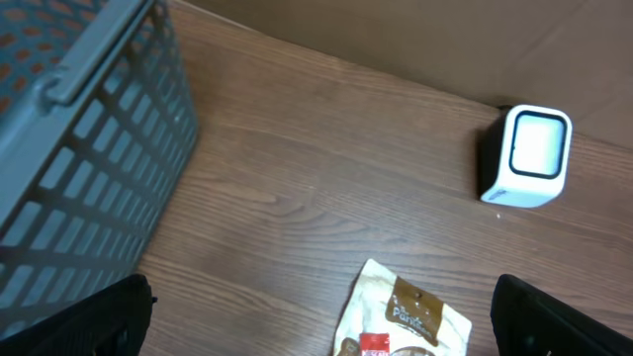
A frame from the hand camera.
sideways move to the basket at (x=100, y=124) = Left by 147mm.
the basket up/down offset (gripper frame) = Up by 10mm.
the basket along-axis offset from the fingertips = 140mm.
